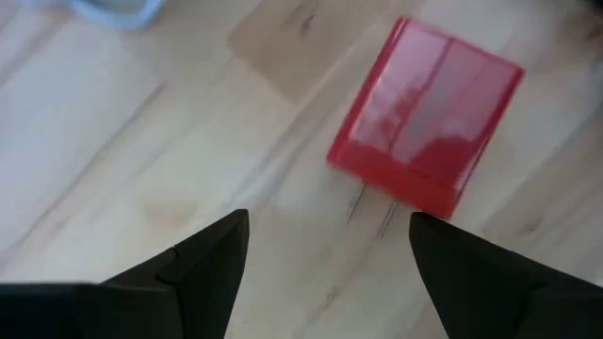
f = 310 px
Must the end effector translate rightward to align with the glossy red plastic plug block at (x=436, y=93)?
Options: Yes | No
Yes
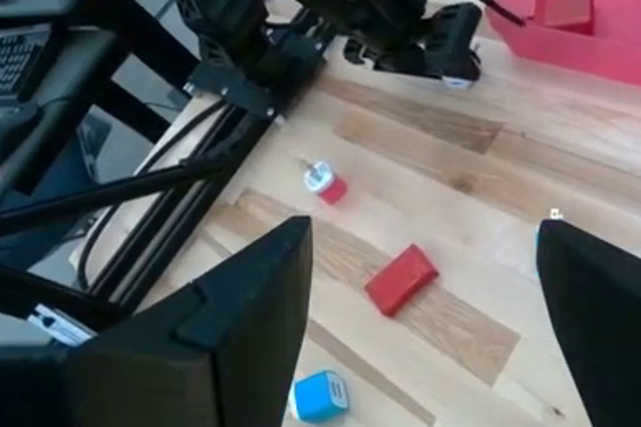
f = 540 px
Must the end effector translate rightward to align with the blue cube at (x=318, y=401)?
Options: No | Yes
No
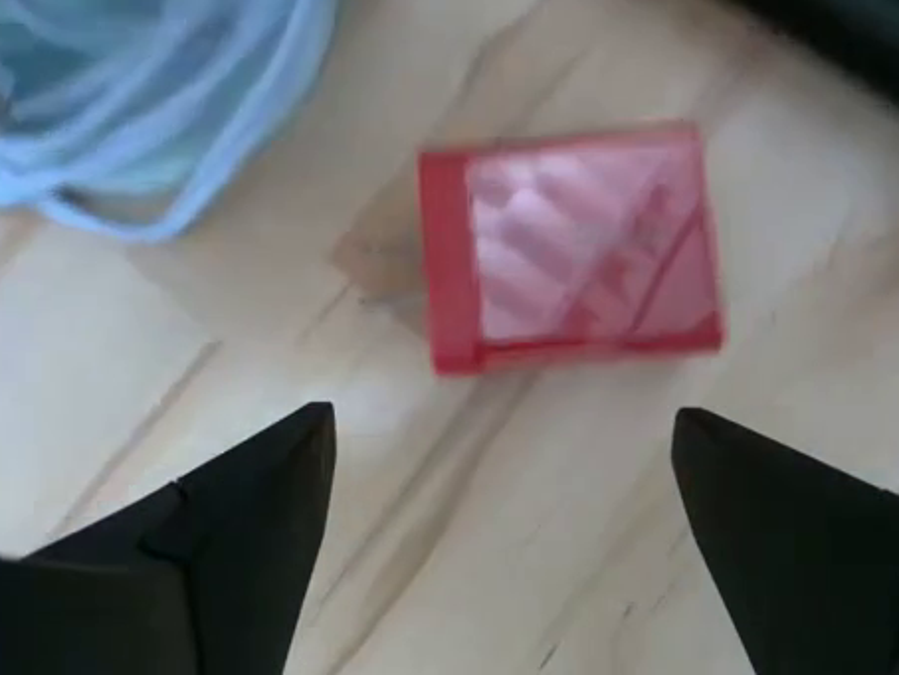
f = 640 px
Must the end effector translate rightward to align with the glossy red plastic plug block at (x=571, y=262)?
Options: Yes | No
Yes
